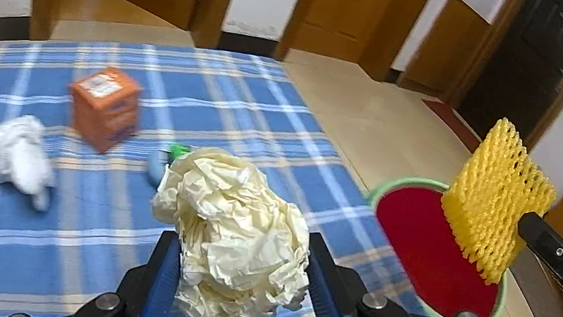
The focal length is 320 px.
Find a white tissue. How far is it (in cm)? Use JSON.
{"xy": [245, 239], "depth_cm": 9.7}
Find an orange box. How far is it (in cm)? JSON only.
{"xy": [105, 99], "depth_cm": 22.4}
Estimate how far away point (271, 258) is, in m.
0.09
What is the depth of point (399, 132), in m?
1.76
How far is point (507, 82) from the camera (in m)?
2.07
